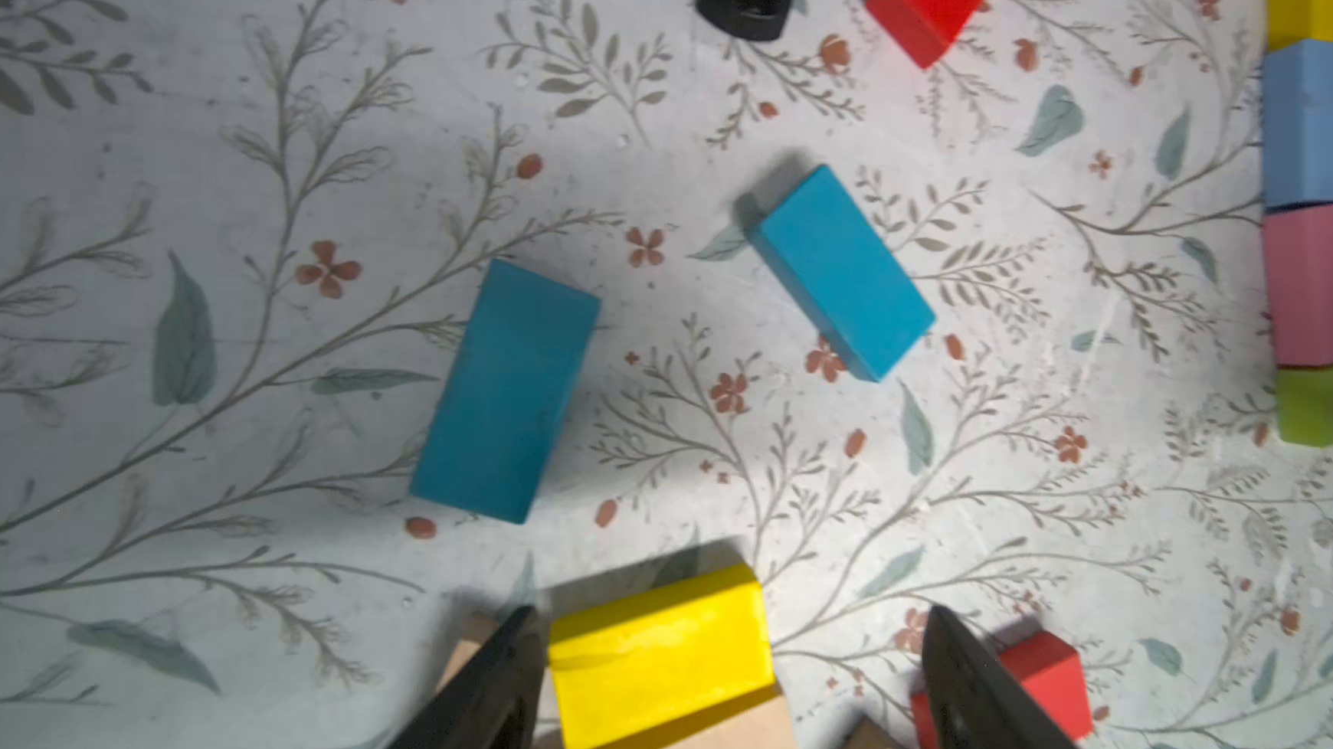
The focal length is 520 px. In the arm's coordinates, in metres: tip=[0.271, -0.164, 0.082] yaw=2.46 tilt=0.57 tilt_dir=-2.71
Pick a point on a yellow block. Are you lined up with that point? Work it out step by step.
Yellow block: pixel (663, 653)
Spot straight below the gripper: (673, 524)
Offset right in the picture ≈ -0.004 m
Offset up in the picture ≈ -0.029 m
Picture right, in the arm's axes = (cos(yaw), sin(yaw)) = (cos(2.46), sin(2.46)) = (-0.777, 0.630)
Picture up, in the arm's axes = (-sin(yaw), cos(yaw)) = (-0.630, -0.777)
Move = offset right × picture right + offset up × picture up = -0.004 × (-0.777, 0.630) + (-0.029) × (-0.630, -0.777) = (0.021, 0.020) m
Target = tip + move = (0.271, -0.164) + (0.021, 0.020) = (0.292, -0.144) m
Distance to move = √(0.021² + 0.020²) = 0.029 m
Lined up (within 0.02 m)? 0.029 ≥ 0.02, so no
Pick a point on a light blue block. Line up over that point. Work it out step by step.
Light blue block: pixel (509, 388)
Spot straight below the gripper: (673, 524)
Offset right in the picture ≈ -0.044 m
Offset up in the picture ≈ 0.040 m
Picture right, in the arm's axes = (cos(yaw), sin(yaw)) = (cos(2.46), sin(2.46)) = (-0.777, 0.630)
Picture up, in the arm's axes = (-sin(yaw), cos(yaw)) = (-0.630, -0.777)
Move = offset right × picture right + offset up × picture up = -0.044 × (-0.777, 0.630) + 0.040 × (-0.630, -0.777) = (0.009, -0.059) m
Target = tip + move = (0.271, -0.164) + (0.009, -0.059) = (0.280, -0.223) m
Distance to move = √(0.009² + (-0.059)²) = 0.060 m
Lined up to begin with (within 0.02 m)? 0.060 ≥ 0.02, so no
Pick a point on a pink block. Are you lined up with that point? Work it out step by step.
Pink block: pixel (1311, 235)
Spot straight below the gripper: (673, 524)
Offset right in the picture ≈ 0.256 m
Offset up in the picture ≈ 0.092 m
Picture right, in the arm's axes = (cos(yaw), sin(yaw)) = (cos(2.46), sin(2.46)) = (-0.777, 0.630)
Picture up, in the arm's axes = (-sin(yaw), cos(yaw)) = (-0.630, -0.777)
Move = offset right × picture right + offset up × picture up = 0.256 × (-0.777, 0.630) + 0.092 × (-0.630, -0.777) = (-0.257, 0.090) m
Target = tip + move = (0.271, -0.164) + (-0.257, 0.090) = (0.014, -0.074) m
Distance to move = √((-0.257)² + 0.090²) = 0.272 m
Lined up (within 0.02 m)? 0.272 ≥ 0.02, so no
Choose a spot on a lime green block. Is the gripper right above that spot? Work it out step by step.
Lime green block: pixel (1316, 397)
Spot straight below the gripper: (673, 524)
Offset right in the picture ≈ 0.265 m
Offset up in the picture ≈ 0.029 m
Picture right, in the arm's axes = (cos(yaw), sin(yaw)) = (cos(2.46), sin(2.46)) = (-0.777, 0.630)
Picture up, in the arm's axes = (-sin(yaw), cos(yaw)) = (-0.630, -0.777)
Move = offset right × picture right + offset up × picture up = 0.265 × (-0.777, 0.630) + 0.029 × (-0.630, -0.777) = (-0.224, 0.144) m
Target = tip + move = (0.271, -0.164) + (-0.224, 0.144) = (0.047, -0.020) m
Distance to move = √((-0.224)² + 0.144²) = 0.266 m
Lined up (within 0.02 m)? 0.266 ≥ 0.02, so no
